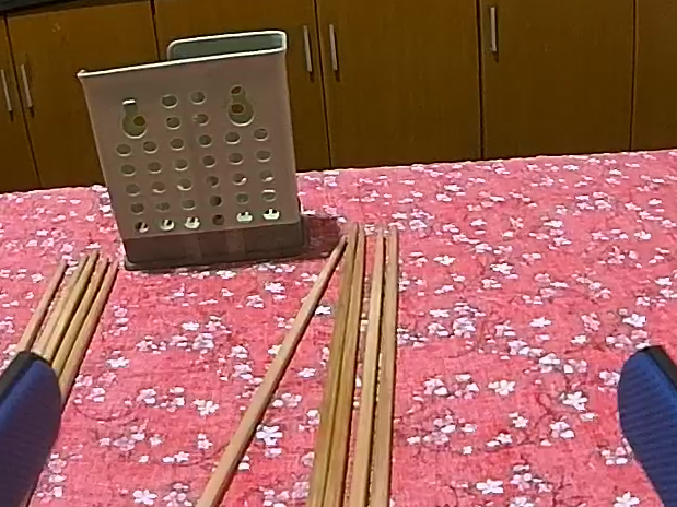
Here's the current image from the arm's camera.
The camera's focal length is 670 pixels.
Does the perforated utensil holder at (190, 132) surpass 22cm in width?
Nope
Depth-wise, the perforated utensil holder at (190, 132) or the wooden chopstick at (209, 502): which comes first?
The wooden chopstick sits closer.
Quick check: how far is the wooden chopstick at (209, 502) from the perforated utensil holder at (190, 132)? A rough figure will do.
Roughly 24cm in a straight line.
